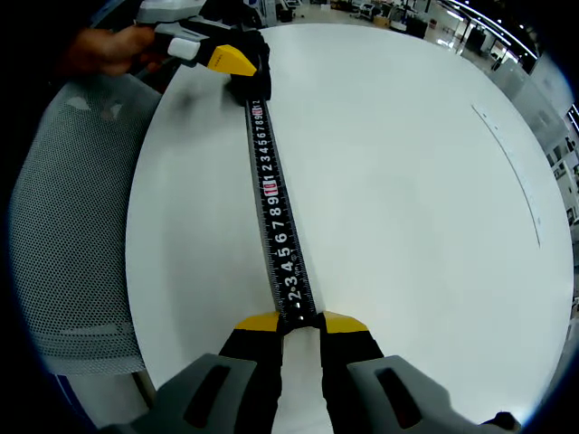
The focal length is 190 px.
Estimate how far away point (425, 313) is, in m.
0.121
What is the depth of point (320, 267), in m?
0.138
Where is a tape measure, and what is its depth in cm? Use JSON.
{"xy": [284, 258], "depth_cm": 12.9}
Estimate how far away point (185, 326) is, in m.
0.125
